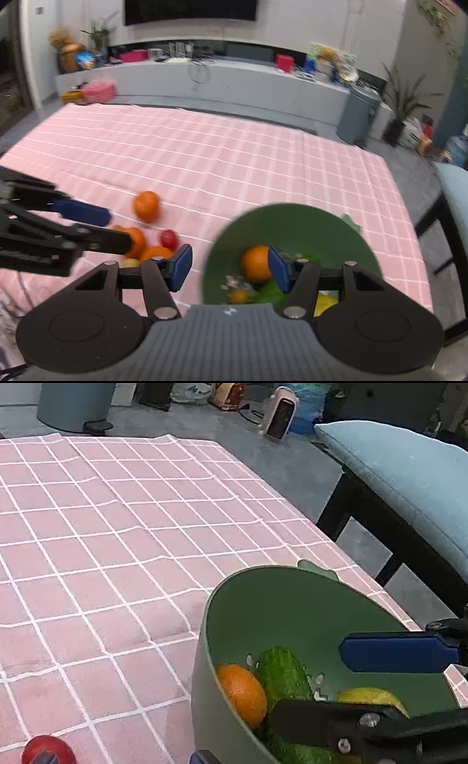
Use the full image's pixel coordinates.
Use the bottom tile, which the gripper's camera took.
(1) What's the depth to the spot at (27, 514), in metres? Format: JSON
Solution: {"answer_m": 0.428}
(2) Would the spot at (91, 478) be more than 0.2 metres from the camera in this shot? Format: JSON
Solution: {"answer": true}
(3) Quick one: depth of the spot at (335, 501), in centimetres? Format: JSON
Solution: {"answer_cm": 84.5}
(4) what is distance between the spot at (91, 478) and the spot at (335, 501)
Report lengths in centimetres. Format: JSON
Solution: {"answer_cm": 46.2}
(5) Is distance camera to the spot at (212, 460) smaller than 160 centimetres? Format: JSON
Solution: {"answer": true}
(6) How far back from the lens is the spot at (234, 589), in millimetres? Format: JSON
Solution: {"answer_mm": 322}
